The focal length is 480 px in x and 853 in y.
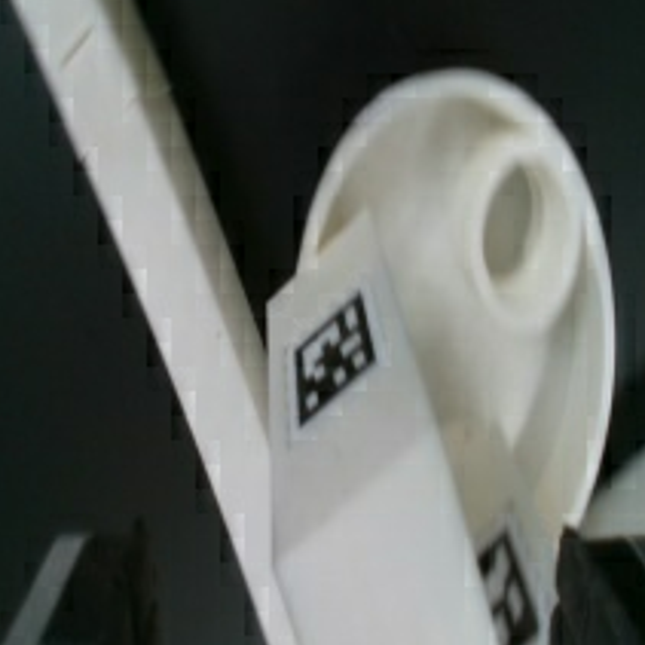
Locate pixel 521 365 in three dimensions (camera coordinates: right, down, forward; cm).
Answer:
(7.0, 0.8, 17.0)

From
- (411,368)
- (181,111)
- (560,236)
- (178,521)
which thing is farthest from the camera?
(178,521)

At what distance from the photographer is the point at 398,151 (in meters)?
0.157

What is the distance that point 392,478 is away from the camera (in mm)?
88

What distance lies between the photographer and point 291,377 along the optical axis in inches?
4.76

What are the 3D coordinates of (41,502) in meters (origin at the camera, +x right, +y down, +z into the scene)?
(-0.112, 0.040, 0.194)

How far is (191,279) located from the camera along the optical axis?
14.7 cm

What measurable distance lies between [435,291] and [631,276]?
2.86 inches

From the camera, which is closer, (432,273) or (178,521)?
(432,273)

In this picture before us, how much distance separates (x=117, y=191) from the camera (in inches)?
5.64

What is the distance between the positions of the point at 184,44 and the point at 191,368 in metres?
0.064

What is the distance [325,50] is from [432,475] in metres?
0.105

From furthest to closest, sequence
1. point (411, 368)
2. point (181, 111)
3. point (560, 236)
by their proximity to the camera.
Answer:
point (181, 111) > point (560, 236) > point (411, 368)

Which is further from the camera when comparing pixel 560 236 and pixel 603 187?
pixel 603 187

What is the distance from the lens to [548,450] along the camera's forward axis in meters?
0.173

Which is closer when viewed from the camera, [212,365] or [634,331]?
[212,365]

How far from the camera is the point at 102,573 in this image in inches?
2.86

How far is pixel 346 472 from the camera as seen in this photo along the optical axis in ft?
0.305

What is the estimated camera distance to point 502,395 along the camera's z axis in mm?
172

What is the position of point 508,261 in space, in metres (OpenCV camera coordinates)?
(0.064, -0.012, 0.167)

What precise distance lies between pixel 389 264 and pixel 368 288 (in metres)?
0.046

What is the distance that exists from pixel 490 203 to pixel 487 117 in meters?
0.020

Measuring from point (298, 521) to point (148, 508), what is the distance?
0.120 m
